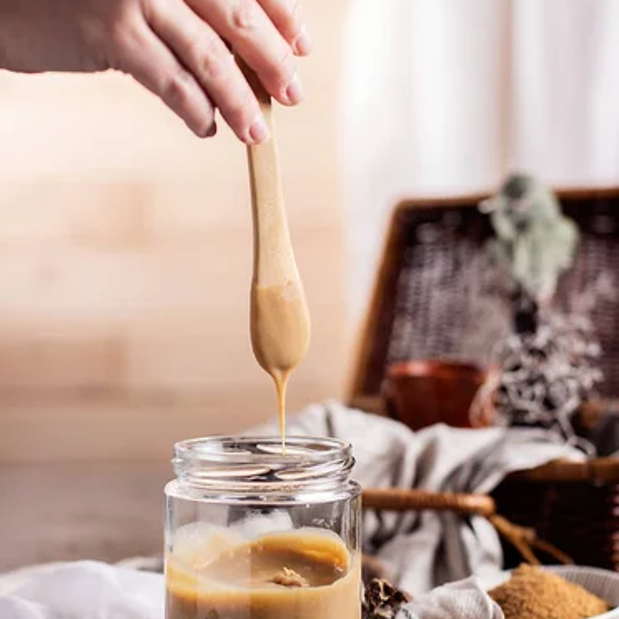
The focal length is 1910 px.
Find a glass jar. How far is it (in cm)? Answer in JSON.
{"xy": [262, 563], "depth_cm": 75.5}
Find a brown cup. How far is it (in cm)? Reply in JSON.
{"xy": [440, 393], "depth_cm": 115.7}
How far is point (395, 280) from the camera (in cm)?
142.6
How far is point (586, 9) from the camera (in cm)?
150.5
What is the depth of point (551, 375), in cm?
118.8
